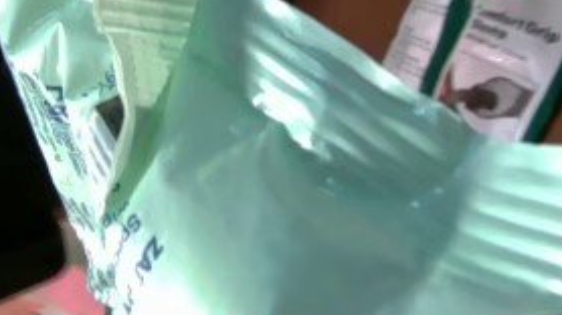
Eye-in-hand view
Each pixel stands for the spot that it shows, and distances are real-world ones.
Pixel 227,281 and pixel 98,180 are 2.7 centimeters apart.
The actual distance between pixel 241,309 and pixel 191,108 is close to 2.7 centimeters.
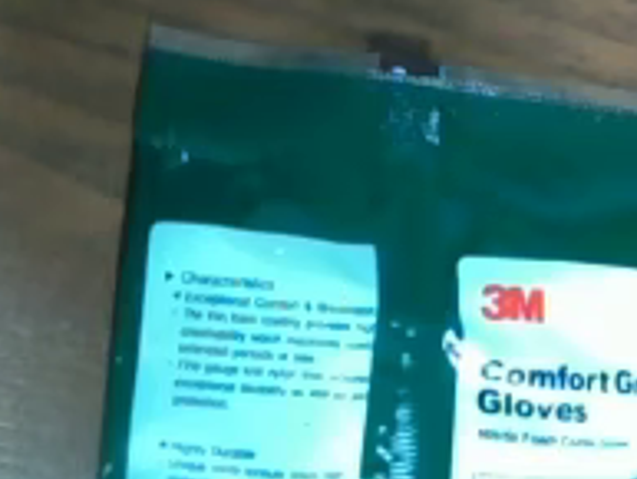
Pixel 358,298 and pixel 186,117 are 5.6 centimeters apart.
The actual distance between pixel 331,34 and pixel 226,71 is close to 2.8 centimeters.
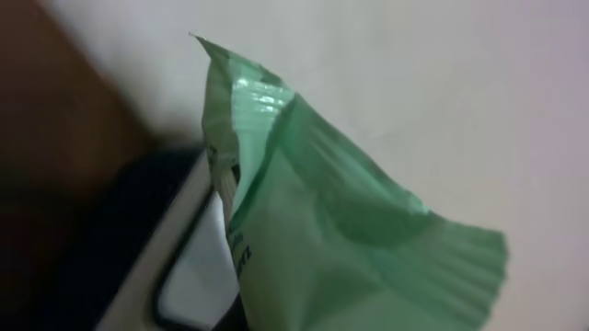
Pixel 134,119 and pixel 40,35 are 6.5 centimeters apart.
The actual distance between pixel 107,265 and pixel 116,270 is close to 0.9 centimeters.
